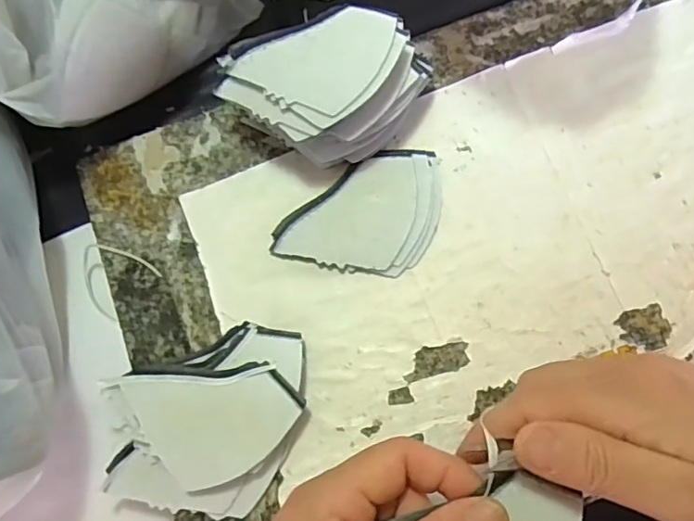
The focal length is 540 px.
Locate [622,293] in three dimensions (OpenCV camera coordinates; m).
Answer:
(0.160, 0.019, 0.304)

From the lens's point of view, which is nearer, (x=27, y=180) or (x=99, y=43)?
(x=99, y=43)

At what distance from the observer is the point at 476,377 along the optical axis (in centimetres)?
29.8

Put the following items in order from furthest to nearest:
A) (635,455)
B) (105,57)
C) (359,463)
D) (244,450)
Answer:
(105,57)
(244,450)
(359,463)
(635,455)

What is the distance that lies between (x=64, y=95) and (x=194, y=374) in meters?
0.168

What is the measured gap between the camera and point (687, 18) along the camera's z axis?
0.342 meters

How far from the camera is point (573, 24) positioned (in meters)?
0.349

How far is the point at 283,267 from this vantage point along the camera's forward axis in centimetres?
32.2

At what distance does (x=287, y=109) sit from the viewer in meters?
0.296

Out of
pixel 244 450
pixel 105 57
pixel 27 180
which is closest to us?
pixel 244 450

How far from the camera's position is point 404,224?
12.42 inches

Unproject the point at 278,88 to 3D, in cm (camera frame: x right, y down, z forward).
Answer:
(-3.7, -9.4, 29.6)

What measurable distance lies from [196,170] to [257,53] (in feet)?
0.278

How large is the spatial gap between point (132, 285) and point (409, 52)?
21.3cm

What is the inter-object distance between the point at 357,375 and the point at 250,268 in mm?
89

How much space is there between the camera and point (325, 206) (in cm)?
32.2

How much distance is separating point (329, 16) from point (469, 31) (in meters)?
0.103

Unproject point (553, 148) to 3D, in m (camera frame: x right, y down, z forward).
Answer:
(0.129, -0.070, 0.329)

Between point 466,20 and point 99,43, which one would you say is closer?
point 99,43

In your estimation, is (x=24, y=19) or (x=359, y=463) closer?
(x=359, y=463)

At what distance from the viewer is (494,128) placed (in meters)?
0.335

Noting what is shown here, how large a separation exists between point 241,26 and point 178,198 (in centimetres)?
14.7

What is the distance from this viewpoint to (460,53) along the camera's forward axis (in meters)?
0.349
